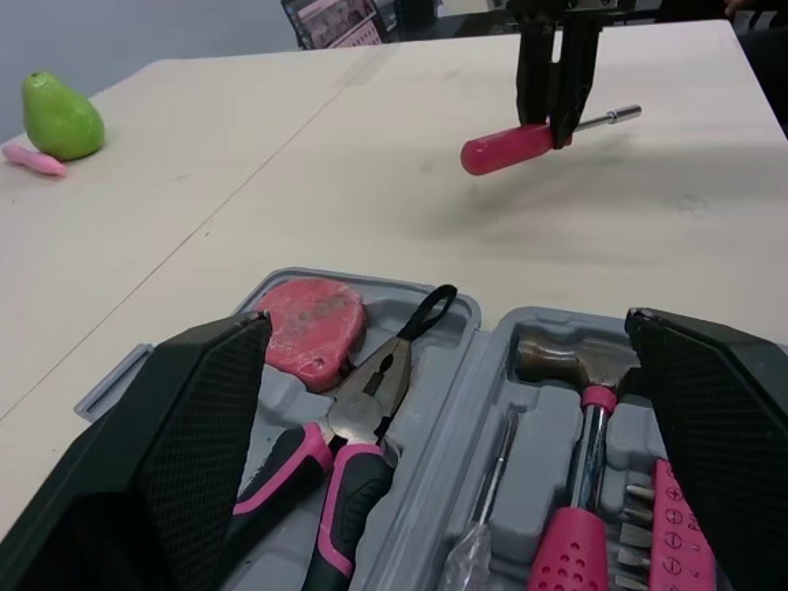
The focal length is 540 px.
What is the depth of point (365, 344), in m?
0.258
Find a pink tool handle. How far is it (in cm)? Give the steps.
Location: (569, 568)
Edges: (535, 558), (606, 558)
Size in the image = 606 - 535 = 71 px
Real size ≈ 2.0 cm
Distance from the camera = focal length * real size / size in the image = 540 * 2.0 / 71 = 15.2 cm
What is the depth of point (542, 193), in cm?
33.3
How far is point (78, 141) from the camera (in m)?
0.535
